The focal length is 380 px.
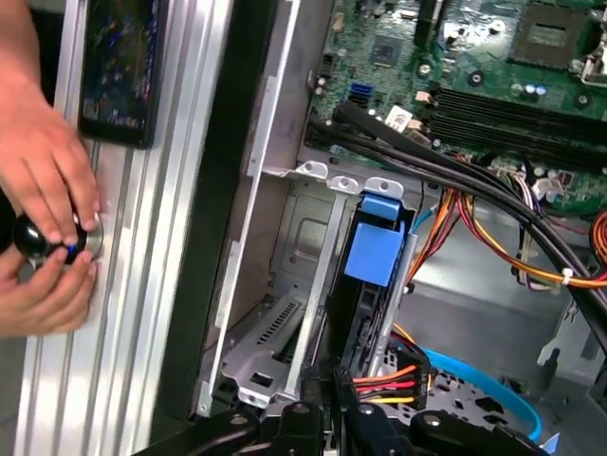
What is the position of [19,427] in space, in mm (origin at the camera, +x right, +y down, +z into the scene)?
(-343, 235, 449)

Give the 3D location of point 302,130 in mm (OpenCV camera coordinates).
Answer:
(-1, -86, 320)

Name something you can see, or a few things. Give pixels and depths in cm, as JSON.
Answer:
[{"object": "disk", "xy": [372, 262], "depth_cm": 17.6}]

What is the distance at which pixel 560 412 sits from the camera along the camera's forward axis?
0.280 meters

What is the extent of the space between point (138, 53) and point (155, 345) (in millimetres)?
291

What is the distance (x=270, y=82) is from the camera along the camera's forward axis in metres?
0.166

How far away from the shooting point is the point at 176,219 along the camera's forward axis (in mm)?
374

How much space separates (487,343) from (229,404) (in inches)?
9.32

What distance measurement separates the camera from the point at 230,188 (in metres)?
0.170

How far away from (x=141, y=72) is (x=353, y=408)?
35.6cm

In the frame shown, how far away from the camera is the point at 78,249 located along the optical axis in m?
0.371

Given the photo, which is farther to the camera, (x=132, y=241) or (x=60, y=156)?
(x=132, y=241)

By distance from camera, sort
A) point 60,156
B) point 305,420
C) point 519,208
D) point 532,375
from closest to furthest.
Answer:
point 305,420 → point 519,208 → point 532,375 → point 60,156

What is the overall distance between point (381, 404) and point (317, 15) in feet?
0.853

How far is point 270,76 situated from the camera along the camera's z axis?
0.166 m

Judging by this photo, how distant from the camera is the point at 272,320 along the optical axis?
11.31 inches

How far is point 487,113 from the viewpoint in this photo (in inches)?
11.07

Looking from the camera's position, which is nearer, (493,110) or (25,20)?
(493,110)
